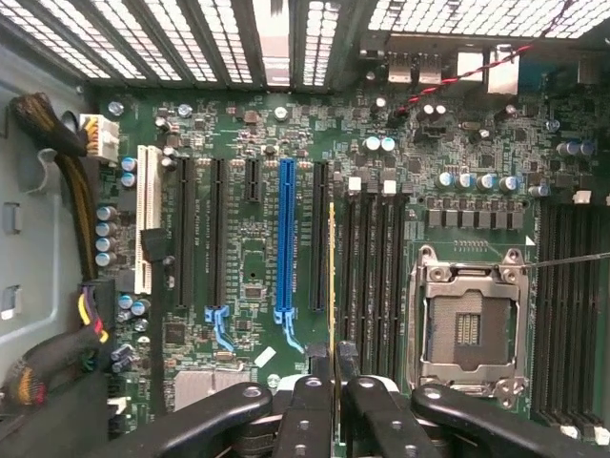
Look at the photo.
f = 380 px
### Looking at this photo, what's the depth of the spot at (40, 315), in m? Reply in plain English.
Along the camera's viewing axis, the spot at (40, 315) is 0.189 m out.

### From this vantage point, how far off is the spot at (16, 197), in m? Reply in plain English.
The camera sees the spot at (16, 197) at a depth of 0.171 m.

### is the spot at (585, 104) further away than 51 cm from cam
no

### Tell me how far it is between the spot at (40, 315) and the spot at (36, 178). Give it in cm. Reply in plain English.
Going straight from the spot at (40, 315) to the spot at (36, 178) covers 6.9 cm.

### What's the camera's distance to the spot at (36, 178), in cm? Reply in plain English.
Along the camera's viewing axis, the spot at (36, 178) is 18.3 cm out.

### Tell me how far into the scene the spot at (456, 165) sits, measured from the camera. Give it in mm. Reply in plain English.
The distance from the camera to the spot at (456, 165) is 232 mm.

